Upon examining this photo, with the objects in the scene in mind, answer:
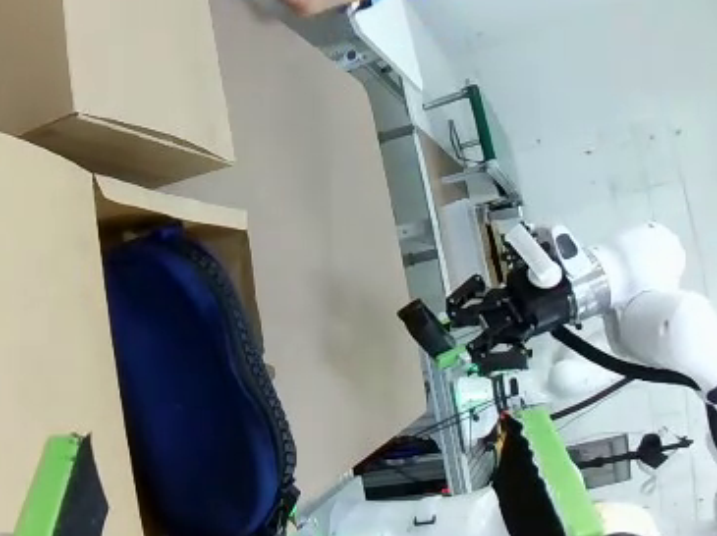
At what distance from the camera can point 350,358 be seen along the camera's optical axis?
0.921 metres

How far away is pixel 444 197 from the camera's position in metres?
2.323

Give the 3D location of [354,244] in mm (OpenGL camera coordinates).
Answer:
(-5, 34, -1019)

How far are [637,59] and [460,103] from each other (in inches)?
53.39

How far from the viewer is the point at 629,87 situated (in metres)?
3.405

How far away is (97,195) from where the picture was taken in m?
0.374

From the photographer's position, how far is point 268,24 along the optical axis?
883 millimetres

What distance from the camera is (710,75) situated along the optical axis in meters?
3.274

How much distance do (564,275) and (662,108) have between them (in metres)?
2.938

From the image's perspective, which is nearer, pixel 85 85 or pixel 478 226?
pixel 85 85

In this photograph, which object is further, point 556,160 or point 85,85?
point 556,160

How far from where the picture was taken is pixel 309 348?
802mm

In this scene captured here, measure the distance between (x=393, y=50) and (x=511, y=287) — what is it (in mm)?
1027

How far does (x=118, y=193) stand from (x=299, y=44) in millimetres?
647

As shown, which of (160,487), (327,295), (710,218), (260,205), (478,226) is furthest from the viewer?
(710,218)

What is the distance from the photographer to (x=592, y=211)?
3.418m

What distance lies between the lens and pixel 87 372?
1.051 ft

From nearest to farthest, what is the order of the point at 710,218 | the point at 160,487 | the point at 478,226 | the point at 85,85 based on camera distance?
the point at 85,85 → the point at 160,487 → the point at 478,226 → the point at 710,218

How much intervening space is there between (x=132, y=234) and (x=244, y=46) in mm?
405

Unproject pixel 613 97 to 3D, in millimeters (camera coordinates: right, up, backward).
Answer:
(1321, 858, -3427)

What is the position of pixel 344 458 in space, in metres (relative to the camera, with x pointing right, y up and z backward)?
(-0.013, -0.230, -0.843)

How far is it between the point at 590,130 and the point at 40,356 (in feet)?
11.526

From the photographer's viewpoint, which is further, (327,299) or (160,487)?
(327,299)
